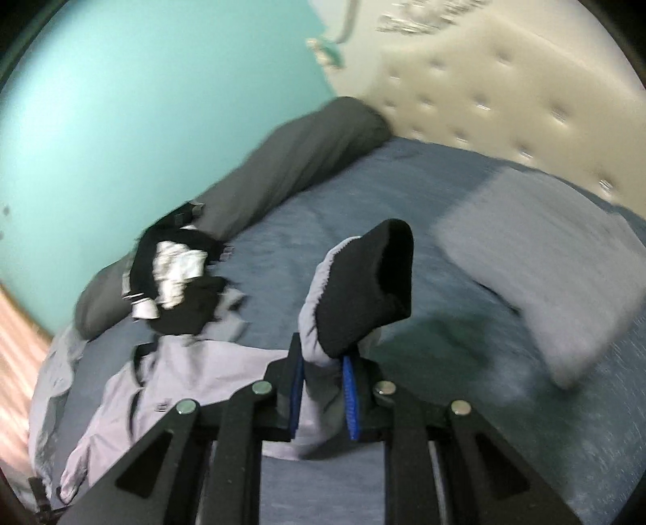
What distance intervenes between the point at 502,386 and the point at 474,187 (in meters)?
0.382

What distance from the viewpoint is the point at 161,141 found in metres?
0.856

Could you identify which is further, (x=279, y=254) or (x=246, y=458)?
(x=279, y=254)

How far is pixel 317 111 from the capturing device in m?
0.802

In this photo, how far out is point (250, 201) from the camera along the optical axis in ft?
2.654

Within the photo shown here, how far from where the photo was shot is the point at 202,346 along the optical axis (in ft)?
1.465

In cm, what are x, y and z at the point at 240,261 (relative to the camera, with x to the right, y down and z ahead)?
(-23.5, -4.1, 69.4)

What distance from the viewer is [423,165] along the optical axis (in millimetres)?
564

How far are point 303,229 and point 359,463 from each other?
562 mm

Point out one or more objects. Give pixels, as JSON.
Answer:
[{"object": "grey pillow", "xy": [544, 266]}, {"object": "cream headboard", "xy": [504, 89]}]

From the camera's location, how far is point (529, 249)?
201 millimetres

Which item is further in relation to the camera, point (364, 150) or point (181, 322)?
point (364, 150)

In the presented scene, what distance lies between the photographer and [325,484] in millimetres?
203

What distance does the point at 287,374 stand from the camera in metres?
0.083

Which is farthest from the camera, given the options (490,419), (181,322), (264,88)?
(264,88)

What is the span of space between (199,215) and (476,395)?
0.990 meters

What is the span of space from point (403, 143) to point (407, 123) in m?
0.074

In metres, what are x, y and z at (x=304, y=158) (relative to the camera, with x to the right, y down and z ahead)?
(-0.058, -0.393, 0.768)
